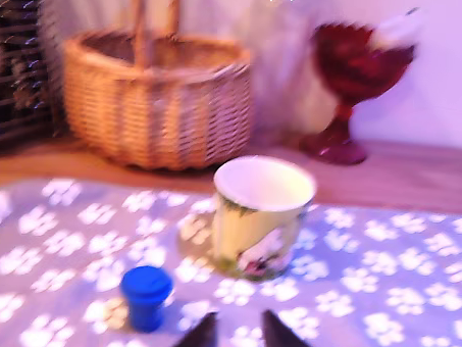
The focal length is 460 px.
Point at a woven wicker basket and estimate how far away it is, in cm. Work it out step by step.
Pixel: (158, 98)
Edges: (63, 72), (251, 72)
Span in pixels = 251 - 63 = 188 px
Physical span ~ 20.3 cm
Distance from the camera = focal length * physical span / span in pixels = 460 * 20.3 / 188 = 49.7 cm
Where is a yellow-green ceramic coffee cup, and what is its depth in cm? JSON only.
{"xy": [262, 216], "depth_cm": 34.6}
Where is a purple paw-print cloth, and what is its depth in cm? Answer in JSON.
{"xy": [400, 310], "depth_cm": 37.8}
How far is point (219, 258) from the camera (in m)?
0.393
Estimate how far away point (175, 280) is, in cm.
38.1
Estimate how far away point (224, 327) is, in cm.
34.4
